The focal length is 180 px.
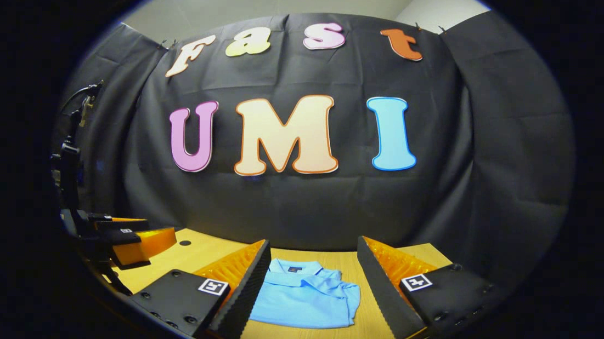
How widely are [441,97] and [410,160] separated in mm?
393

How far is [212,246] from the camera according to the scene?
0.563 metres

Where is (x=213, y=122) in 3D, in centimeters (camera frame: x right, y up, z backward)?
(-33.3, 19.4, -56.7)

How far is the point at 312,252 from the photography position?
568 mm

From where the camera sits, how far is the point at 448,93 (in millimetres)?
501

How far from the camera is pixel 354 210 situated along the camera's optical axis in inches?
21.77

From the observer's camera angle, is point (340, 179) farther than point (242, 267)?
Yes

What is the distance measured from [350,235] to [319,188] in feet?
0.743

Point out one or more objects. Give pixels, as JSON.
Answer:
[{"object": "folded light-blue cotton polo shirt", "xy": [303, 302]}]

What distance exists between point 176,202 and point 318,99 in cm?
75.7

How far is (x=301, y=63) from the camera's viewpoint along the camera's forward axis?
0.575m

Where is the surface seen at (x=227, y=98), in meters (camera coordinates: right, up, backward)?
(-0.286, 0.297, -0.565)

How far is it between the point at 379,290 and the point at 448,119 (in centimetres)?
77.7

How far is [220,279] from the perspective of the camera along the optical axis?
6.7 centimetres

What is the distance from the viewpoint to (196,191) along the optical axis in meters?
0.593

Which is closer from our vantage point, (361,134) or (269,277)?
(269,277)

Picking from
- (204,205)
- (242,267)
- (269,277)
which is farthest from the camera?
(204,205)

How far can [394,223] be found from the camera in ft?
1.789
